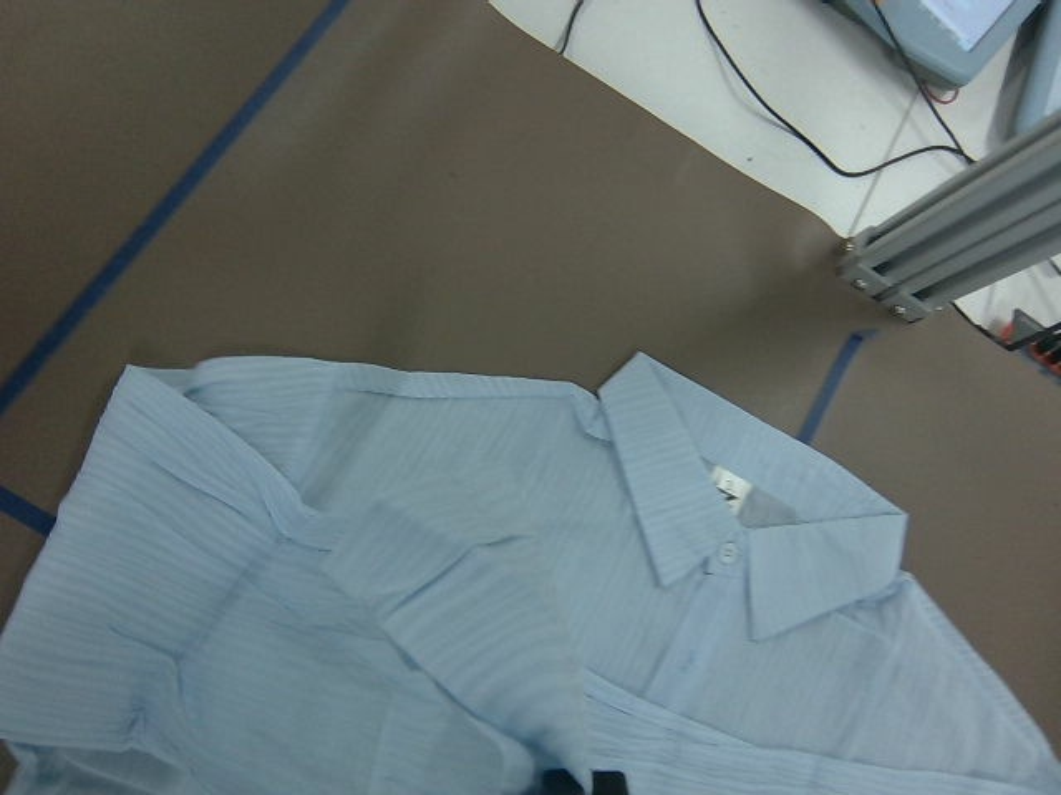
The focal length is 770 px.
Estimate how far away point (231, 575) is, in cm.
38.6
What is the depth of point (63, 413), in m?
0.394
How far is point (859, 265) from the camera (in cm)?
49.4
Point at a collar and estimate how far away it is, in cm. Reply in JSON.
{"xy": [831, 558], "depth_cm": 46.9}
